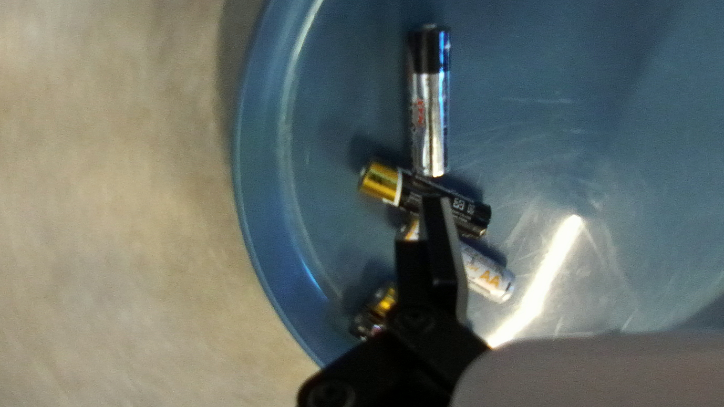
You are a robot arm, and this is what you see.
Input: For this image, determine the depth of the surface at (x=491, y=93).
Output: Its depth is about 19.1 centimeters.
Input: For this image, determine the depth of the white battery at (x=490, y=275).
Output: Its depth is about 21.1 centimeters.
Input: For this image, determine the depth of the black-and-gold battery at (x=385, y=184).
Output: Its depth is about 19.2 centimeters.
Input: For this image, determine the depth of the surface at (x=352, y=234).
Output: Its depth is about 21.3 centimeters.
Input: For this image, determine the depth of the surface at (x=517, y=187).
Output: Its depth is about 20.6 centimeters.
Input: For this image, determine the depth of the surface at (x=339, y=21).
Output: Its depth is about 18.1 centimeters.
